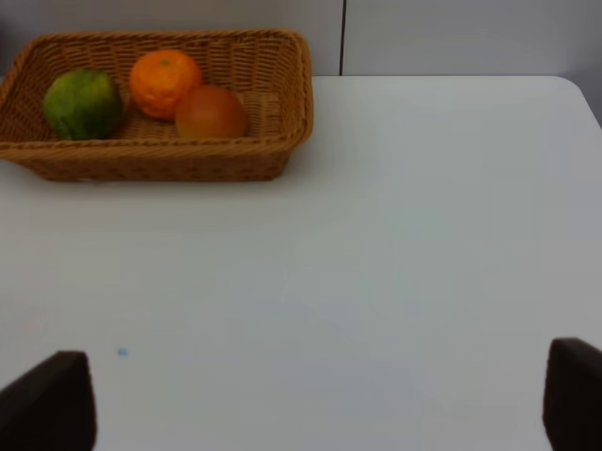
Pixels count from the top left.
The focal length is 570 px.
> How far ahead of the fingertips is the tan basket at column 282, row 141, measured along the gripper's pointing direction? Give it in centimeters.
37.2
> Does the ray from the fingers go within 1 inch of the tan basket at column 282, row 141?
No.
